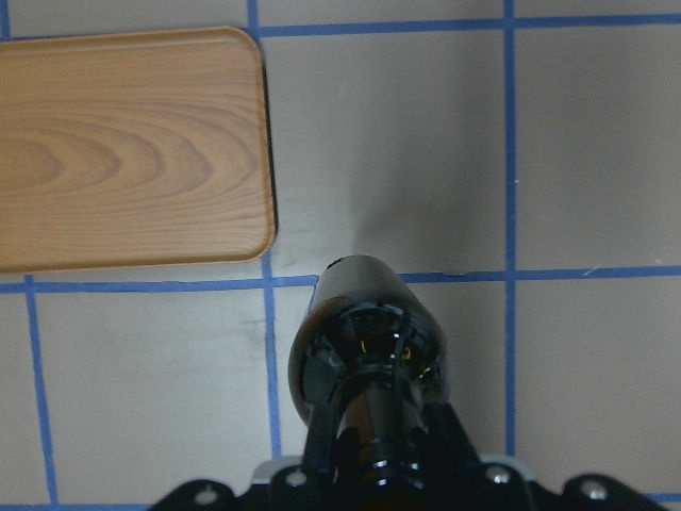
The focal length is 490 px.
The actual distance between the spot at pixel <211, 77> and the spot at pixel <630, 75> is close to 399 millimeters.
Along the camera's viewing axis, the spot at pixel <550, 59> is 466 millimeters out.
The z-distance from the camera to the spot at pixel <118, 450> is 516 millimeters.
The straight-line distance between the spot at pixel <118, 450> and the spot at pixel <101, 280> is 182 millimeters.
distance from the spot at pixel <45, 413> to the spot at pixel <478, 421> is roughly 451 millimeters
